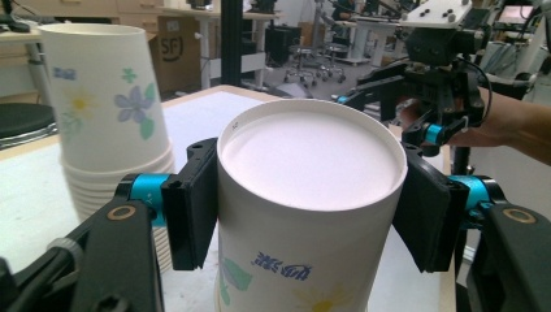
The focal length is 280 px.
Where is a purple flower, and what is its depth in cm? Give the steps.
Position in the image: (134, 104)
Edges: (131, 90), (138, 123)
Apparent size = √((138 - 131)² + (123 - 90)²) = 34 px
True size ≈ 2.0 cm
Depth = focal length · true size / apparent size = 280 · 2.0 / 34 = 16.5 cm
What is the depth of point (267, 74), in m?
3.589
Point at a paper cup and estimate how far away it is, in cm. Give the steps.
Position in the image: (312, 165)
Edges: (219, 205), (393, 207)
Apparent size = √((393 - 219)² + (207 - 205)²) = 174 px
True size ≈ 5.1 cm
Depth = focal length · true size / apparent size = 280 · 5.1 / 174 = 8.2 cm
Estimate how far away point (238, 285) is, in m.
0.093
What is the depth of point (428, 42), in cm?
25.4
